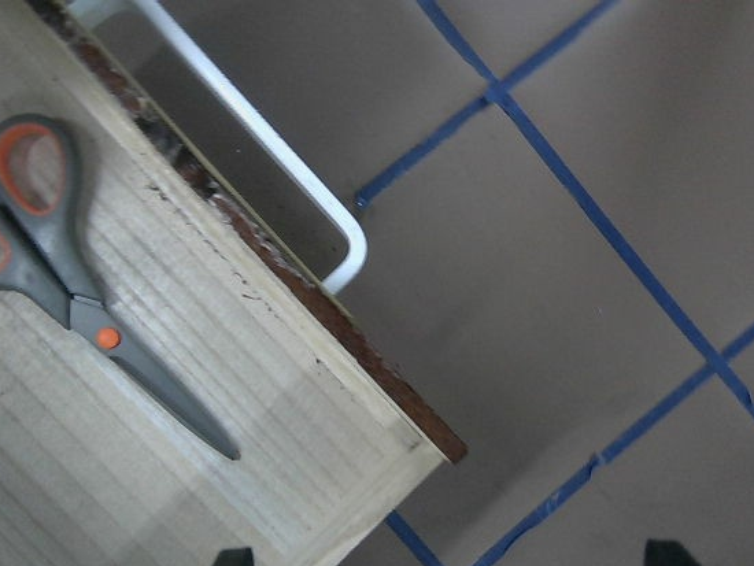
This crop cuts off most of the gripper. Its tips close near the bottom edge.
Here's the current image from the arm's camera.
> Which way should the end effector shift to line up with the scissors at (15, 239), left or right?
Looks like left.
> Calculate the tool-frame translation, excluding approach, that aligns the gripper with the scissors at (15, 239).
Shift 7.4 in to the left and 3.3 in up.
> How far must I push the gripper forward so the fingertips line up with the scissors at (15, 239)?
Approximately 5.6 in.
